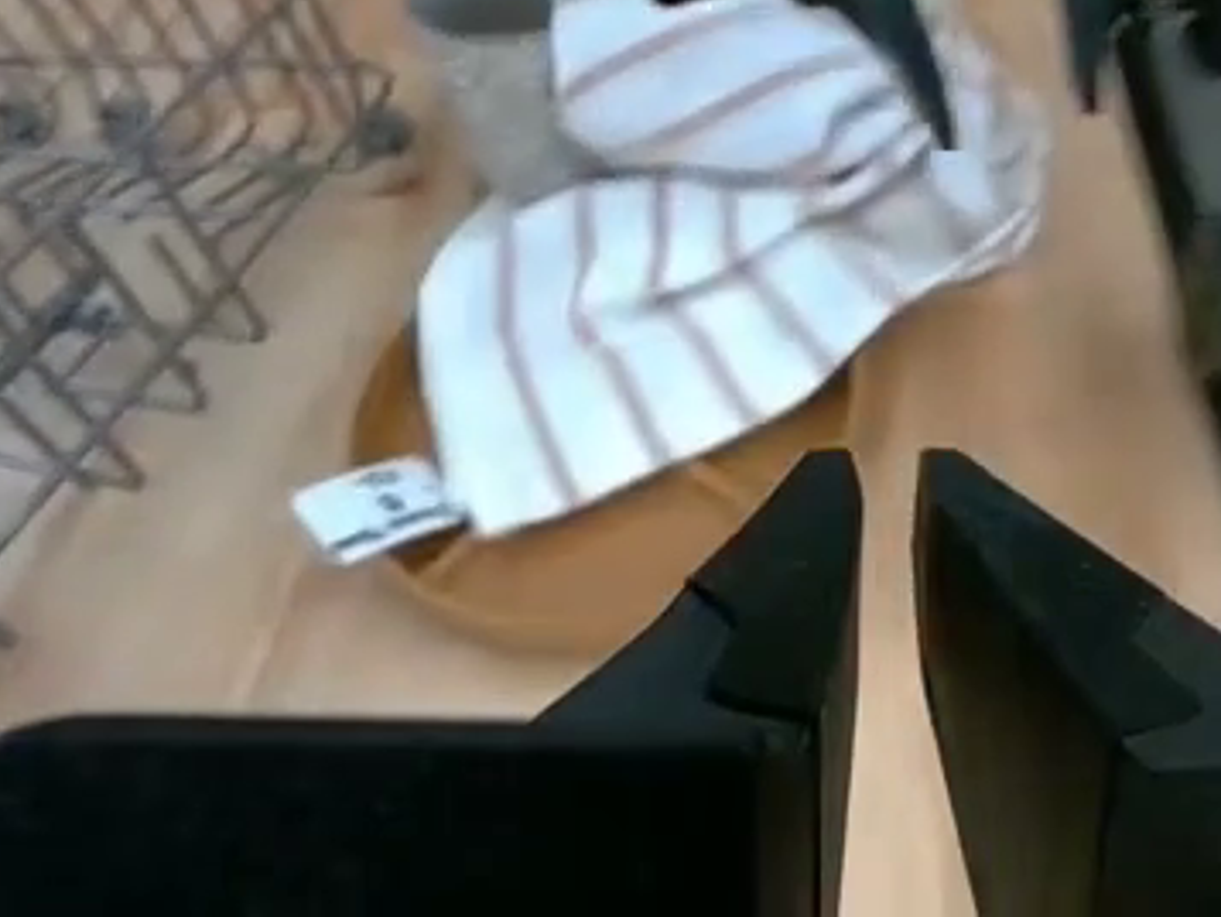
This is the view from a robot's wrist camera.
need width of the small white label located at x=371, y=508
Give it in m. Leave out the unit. 0.044
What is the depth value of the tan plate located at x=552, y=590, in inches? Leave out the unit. 14.2
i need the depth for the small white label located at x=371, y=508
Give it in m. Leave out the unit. 0.367
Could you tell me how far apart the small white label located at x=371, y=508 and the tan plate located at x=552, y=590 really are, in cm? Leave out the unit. 6.7
